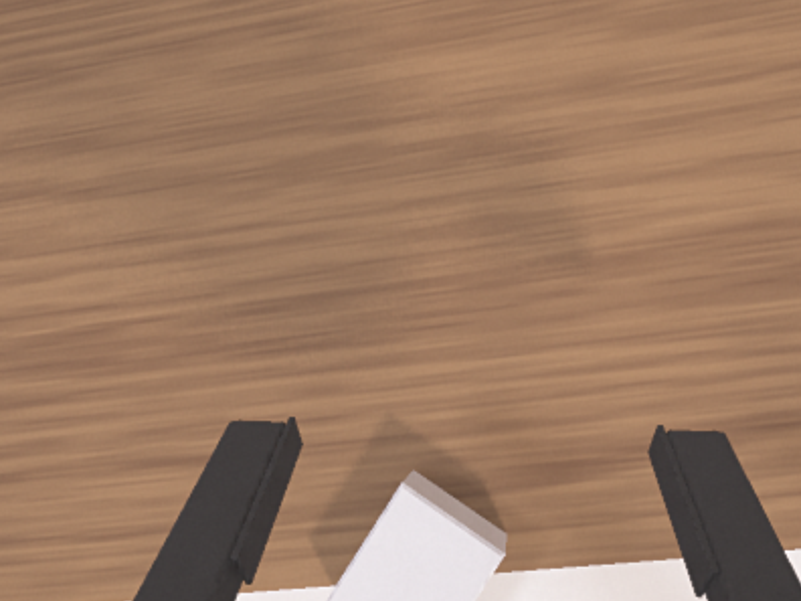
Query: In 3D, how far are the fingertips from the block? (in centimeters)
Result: Around 6.2 centimetres
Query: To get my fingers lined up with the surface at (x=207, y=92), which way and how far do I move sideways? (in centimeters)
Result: 10.1 centimetres to the left
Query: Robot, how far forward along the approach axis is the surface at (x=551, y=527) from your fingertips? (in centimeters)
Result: Around 1.5 centimetres
